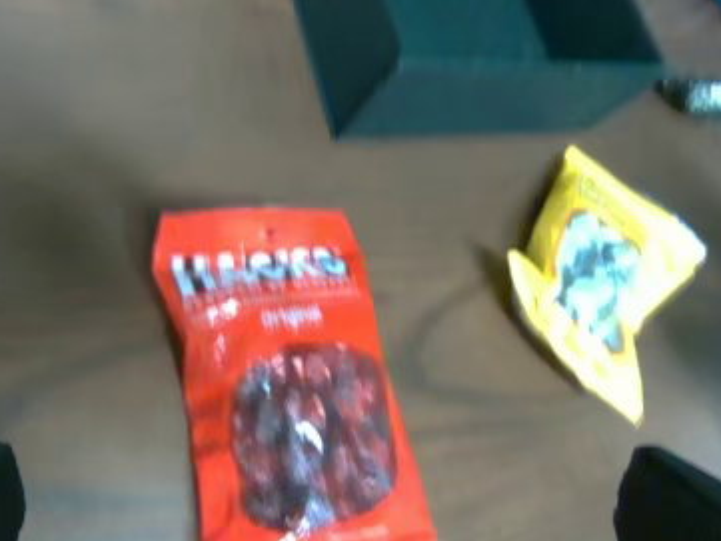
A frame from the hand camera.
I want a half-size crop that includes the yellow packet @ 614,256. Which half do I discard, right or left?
Left
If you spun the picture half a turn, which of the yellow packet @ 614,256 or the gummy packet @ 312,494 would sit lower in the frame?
The yellow packet
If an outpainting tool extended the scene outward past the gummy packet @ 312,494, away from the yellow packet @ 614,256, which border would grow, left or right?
Left
